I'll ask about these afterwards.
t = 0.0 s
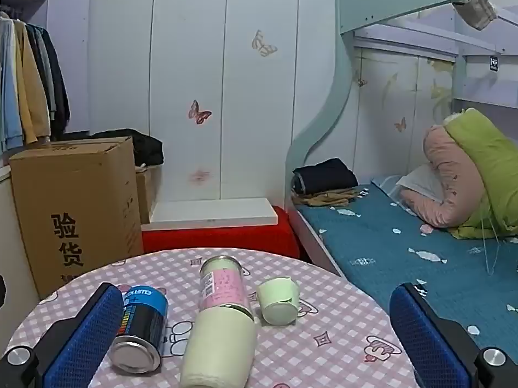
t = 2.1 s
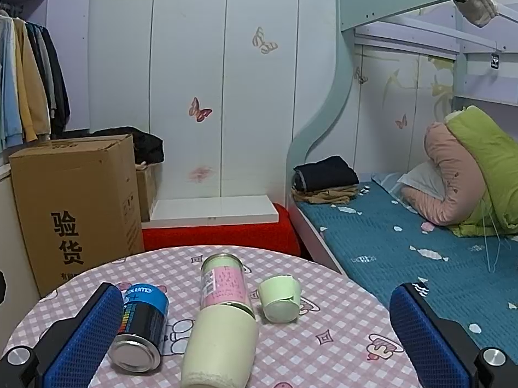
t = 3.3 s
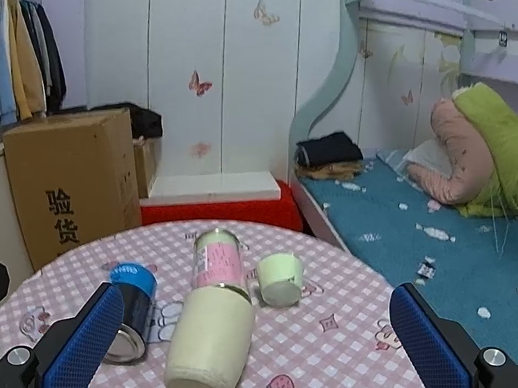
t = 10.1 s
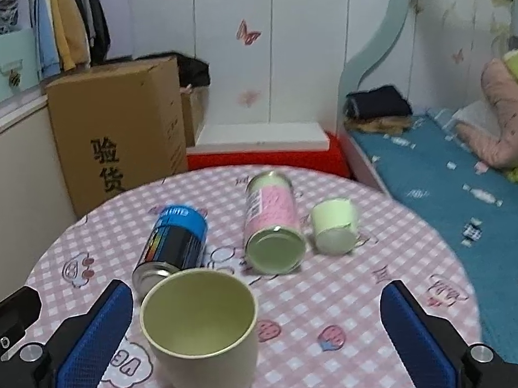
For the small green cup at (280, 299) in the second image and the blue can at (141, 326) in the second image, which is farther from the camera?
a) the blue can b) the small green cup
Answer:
b
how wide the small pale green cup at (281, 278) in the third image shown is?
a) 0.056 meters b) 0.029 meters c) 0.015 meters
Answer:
a
